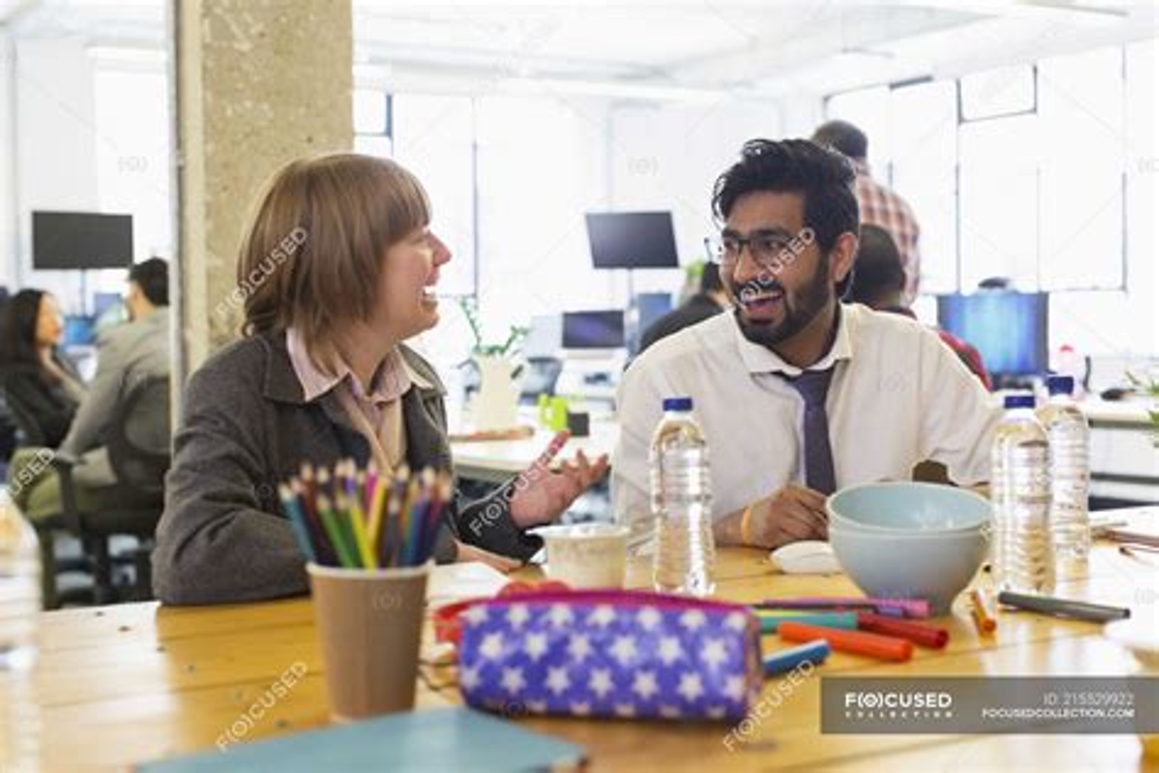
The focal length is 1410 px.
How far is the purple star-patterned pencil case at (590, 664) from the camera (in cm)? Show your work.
Edges: (457, 648), (762, 658)
Physical span across the view ≈ 23.1 cm
Span in the image = √((762 − 457)² + (658 − 648)²) = 305 px
Distance = focal length × physical span / span in the image = 1410 × 23.1 / 305 = 106.8 cm
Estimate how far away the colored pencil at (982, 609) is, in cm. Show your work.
Edges: (970, 590), (992, 634)
Physical span across the view ≈ 5.1 cm
Span in the image = √((992 − 970)² + (634 − 590)²) = 49 px
Distance = focal length × physical span / span in the image = 1410 × 5.1 / 49 = 146.8 cm
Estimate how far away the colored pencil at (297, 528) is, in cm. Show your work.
Edges: (284, 484), (312, 563)
Physical span across the view ≈ 6.4 cm
Span in the image = √((312 − 284)² + (563 − 484)²) = 84 px
Distance = focal length × physical span / span in the image = 1410 × 6.4 / 84 = 107.4 cm
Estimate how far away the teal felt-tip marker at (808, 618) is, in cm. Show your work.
Edges: (759, 621), (858, 621)
Physical span across the view ≈ 9.7 cm
Span in the image = 858 − 759 = 99 px
Distance = focal length × physical span / span in the image = 1410 × 9.7 / 99 = 138.2 cm
